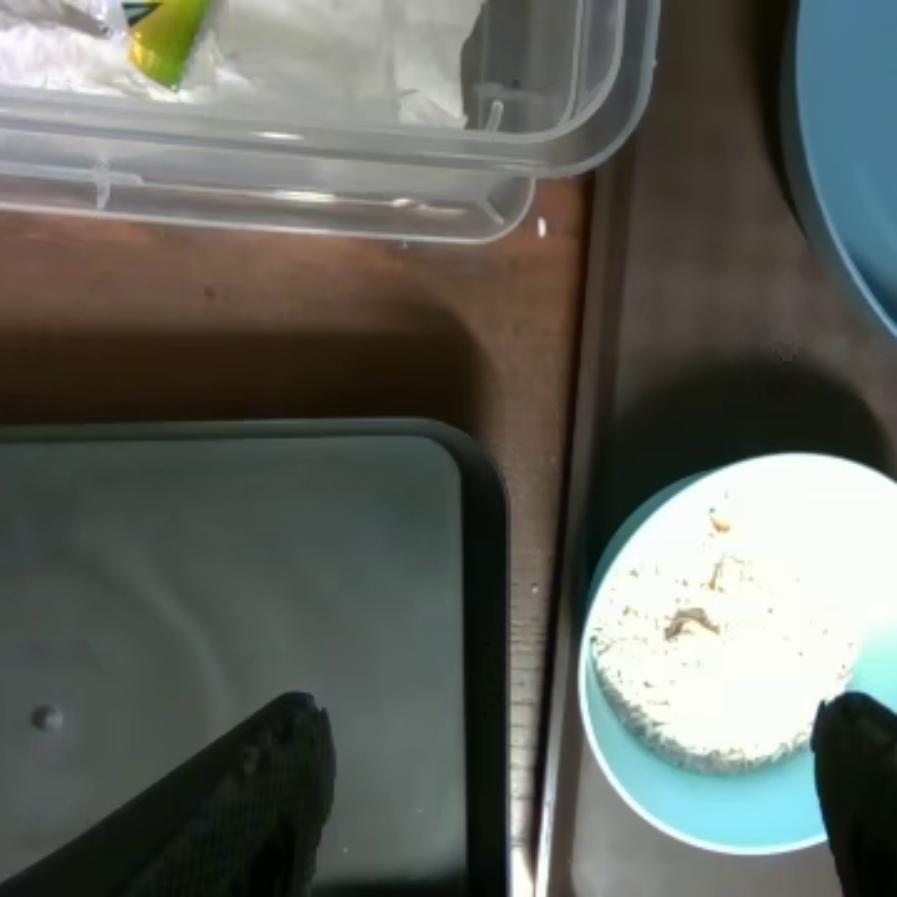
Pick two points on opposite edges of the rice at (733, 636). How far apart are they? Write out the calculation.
True size ≈ 7.7 cm
Opposite edges: (635, 735), (800, 569)
Apparent size = √((800 - 635)² + (735 - 569)²) = 234 px
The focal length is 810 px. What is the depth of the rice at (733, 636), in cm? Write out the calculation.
Distance from the camera = focal length · true size / apparent size = 810 · 7.7 / 234 = 26.7 cm
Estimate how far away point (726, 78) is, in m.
0.253
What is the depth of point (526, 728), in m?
0.268
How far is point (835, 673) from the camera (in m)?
0.274
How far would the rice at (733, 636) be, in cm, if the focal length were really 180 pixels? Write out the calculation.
Distance from the camera = focal length · true size / apparent size = 180 · 7.7 / 234 = 5.9 cm
